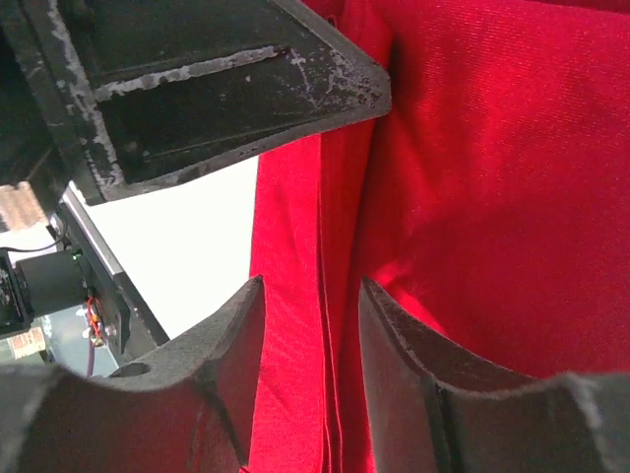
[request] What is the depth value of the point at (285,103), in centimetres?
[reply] 11 cm
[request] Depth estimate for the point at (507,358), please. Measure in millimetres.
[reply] 129 mm
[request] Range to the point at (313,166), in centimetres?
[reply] 16 cm
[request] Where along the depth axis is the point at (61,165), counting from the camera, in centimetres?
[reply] 9 cm
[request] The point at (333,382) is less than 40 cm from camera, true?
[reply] yes
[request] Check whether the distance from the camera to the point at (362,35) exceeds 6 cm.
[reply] yes
